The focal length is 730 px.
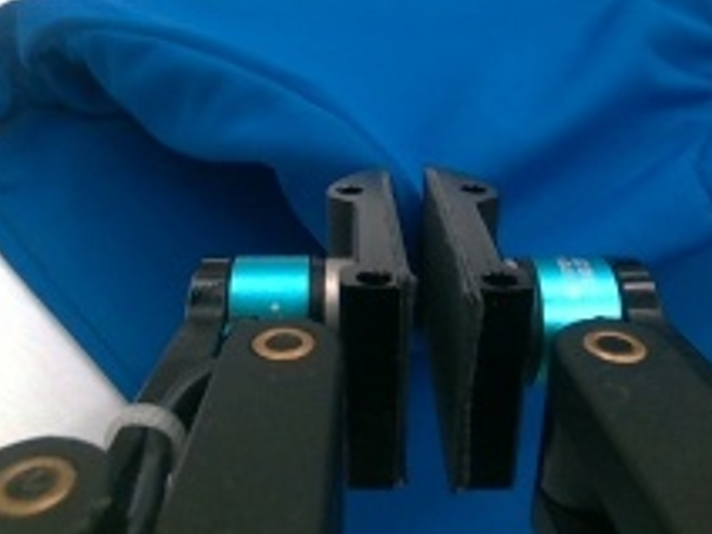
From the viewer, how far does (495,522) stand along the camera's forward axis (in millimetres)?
155

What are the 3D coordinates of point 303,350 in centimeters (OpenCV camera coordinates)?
(-0.5, 0.8, 7.4)

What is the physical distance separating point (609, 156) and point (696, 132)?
0.023m

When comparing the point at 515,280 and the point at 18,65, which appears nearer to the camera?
the point at 515,280

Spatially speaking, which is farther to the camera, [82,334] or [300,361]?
[82,334]

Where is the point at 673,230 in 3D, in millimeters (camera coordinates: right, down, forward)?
(70, -8, 161)

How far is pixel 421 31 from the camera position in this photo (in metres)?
0.175

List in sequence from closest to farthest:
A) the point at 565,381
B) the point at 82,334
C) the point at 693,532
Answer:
the point at 693,532 < the point at 565,381 < the point at 82,334

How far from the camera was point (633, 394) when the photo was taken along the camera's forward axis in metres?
0.069

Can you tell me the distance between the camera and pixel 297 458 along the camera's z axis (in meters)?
0.060

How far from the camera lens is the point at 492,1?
18.2 cm

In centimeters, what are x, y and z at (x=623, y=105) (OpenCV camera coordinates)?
(6.2, -3.8, 17.0)

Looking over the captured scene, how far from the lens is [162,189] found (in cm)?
17.5

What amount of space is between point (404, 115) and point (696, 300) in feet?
0.306

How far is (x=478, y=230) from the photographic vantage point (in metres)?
0.094

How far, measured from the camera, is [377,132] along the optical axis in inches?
5.59

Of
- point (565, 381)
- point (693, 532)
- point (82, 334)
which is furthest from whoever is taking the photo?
point (82, 334)

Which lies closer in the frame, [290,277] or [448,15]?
[290,277]

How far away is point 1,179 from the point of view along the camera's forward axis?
17.2cm

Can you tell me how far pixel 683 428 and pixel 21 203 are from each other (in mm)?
154

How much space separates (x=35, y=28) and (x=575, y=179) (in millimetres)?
124

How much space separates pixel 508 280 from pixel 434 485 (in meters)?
0.085

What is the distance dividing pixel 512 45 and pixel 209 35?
7.4 cm
